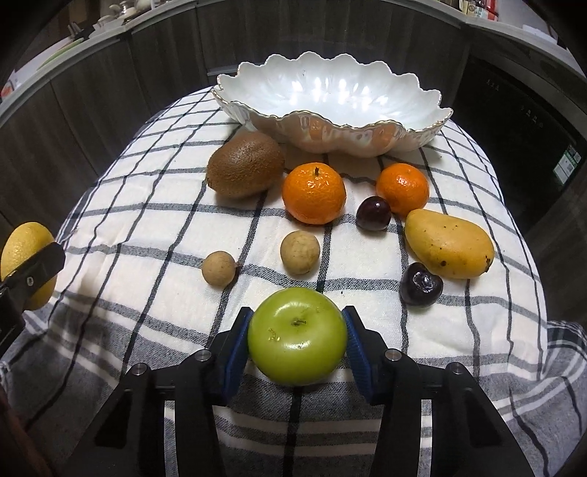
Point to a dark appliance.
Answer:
(528, 121)

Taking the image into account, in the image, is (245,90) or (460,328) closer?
(460,328)

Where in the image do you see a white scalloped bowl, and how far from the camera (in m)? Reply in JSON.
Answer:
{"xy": [257, 84], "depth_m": 0.260}

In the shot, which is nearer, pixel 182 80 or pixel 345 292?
pixel 345 292

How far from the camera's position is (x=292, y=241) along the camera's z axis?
13.9cm

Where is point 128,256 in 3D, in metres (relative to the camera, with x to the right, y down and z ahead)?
(-0.144, 0.003, 0.155)

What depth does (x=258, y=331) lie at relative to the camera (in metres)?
0.09

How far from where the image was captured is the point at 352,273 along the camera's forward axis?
0.15 metres

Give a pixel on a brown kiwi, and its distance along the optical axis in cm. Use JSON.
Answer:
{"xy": [246, 169], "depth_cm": 15.3}

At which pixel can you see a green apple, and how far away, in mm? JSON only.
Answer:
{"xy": [297, 336], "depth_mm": 88}

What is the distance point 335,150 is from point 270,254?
0.370ft

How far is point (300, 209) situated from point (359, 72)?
0.31 meters

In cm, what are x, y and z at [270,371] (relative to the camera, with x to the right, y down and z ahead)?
(-1.1, 5.0, 8.5)

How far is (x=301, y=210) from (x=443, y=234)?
0.10m

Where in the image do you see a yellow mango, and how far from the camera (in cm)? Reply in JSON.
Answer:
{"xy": [449, 244], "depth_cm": 12.8}

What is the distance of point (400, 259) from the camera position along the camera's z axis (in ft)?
0.52

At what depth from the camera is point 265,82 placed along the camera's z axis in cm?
26.9

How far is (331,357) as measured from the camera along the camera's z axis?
0.285 feet

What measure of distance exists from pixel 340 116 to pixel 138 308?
307mm

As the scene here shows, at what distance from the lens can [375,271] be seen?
152 mm

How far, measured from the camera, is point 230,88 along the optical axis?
221mm

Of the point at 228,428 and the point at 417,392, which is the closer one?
the point at 417,392
